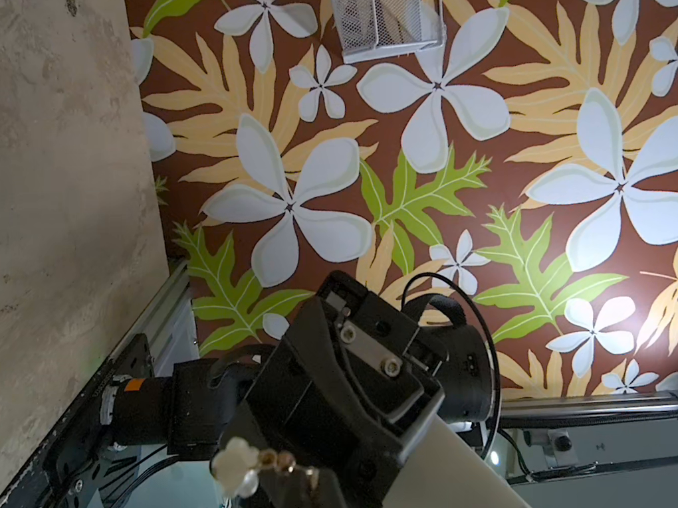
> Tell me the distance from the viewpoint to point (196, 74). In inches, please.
approximately 25.3 inches
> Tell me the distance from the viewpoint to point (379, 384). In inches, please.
approximately 6.7 inches
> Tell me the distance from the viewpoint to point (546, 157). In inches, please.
approximately 27.2 inches
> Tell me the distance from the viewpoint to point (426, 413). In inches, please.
approximately 6.6 inches
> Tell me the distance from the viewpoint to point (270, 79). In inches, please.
approximately 25.4 inches
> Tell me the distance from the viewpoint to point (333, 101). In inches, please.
approximately 25.8 inches
